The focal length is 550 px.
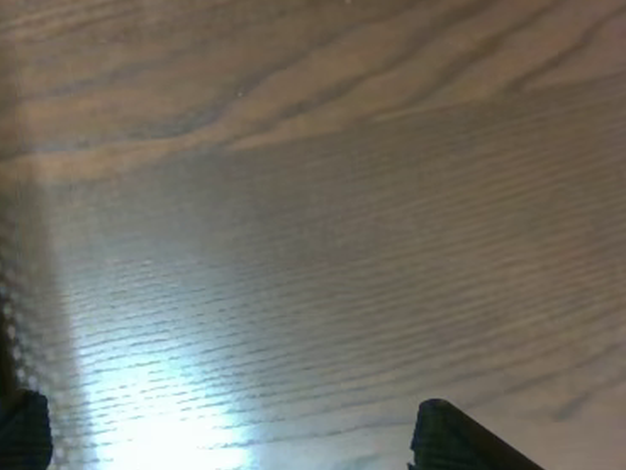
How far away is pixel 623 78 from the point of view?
0.985ft

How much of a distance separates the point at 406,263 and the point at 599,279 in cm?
10.2

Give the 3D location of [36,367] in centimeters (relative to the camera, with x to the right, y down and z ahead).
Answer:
(-15.4, 7.4, 28.7)

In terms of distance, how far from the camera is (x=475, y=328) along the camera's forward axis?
0.311m

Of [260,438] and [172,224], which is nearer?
[172,224]

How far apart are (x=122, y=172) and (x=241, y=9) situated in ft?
0.336

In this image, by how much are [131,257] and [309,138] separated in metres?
0.113

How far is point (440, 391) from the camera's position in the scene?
0.315m

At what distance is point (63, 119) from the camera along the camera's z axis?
10.65 inches

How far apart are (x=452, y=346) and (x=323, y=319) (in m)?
0.071

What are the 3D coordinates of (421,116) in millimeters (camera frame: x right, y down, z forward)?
(54, -60, 292)

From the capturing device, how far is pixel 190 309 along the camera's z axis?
29.2 cm

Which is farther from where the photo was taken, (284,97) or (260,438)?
(260,438)

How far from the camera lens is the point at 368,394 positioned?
31.1cm

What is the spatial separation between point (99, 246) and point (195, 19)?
12.8 cm

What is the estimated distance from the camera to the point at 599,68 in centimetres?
29.8

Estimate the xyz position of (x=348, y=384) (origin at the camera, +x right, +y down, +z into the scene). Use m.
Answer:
(0.019, 0.082, 0.308)

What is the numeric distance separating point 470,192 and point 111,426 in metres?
0.234

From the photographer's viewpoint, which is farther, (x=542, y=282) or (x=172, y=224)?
(x=542, y=282)

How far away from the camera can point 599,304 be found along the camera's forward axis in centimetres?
31.7

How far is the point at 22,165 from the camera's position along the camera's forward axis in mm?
271
